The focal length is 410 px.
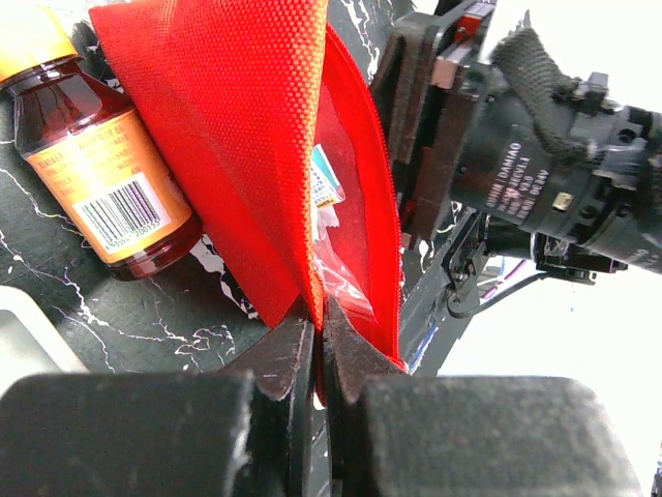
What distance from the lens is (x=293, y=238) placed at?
98 millimetres

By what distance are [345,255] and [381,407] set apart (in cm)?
14.6

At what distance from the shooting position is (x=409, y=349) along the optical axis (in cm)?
40.8

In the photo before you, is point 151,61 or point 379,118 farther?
point 379,118

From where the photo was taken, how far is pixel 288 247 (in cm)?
10.1

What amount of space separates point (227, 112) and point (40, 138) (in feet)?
0.28

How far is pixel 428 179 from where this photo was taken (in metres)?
0.16

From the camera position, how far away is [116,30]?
132 mm

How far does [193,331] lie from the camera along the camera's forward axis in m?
0.23

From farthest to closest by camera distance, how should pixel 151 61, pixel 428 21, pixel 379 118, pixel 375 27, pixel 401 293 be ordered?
pixel 401 293
pixel 375 27
pixel 379 118
pixel 428 21
pixel 151 61

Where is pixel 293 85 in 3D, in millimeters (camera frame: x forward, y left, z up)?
(86, 6, 35)

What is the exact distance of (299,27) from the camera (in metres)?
0.08

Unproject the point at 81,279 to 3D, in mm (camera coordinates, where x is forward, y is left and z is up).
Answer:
(183, 110, -13)

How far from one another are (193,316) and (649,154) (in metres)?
0.21

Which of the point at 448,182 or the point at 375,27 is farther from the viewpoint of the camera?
the point at 375,27

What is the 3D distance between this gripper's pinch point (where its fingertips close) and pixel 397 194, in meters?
0.06

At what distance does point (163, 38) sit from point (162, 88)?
0.58 inches

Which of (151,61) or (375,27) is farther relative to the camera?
(375,27)

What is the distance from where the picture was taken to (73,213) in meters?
0.15

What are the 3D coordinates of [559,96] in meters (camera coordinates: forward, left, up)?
(0.146, -0.086, 0.056)

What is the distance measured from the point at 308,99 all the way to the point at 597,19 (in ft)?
2.03

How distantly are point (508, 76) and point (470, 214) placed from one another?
347 millimetres

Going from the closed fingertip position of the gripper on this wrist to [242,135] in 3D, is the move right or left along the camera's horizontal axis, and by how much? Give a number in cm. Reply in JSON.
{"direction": "left", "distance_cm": 1.7}

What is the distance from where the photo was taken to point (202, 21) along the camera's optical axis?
9.2 centimetres

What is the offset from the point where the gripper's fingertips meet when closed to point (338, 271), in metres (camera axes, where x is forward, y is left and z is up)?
(0.025, -0.008, 0.010)

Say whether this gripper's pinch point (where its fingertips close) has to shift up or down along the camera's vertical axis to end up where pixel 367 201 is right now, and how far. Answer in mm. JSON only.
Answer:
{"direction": "up", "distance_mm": 40}

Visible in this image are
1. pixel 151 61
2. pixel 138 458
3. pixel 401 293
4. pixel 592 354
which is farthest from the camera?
pixel 592 354
